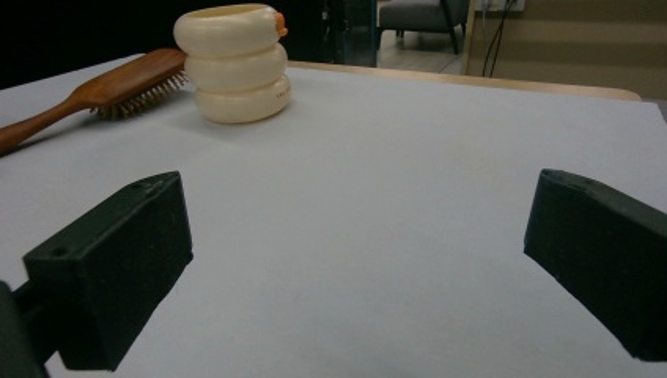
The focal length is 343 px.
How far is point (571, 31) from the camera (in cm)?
118.1
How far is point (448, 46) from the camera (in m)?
3.483
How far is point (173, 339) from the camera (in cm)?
15.4
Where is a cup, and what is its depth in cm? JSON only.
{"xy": [237, 63], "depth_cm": 31.4}
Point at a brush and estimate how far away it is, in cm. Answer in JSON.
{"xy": [101, 87], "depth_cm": 36.2}
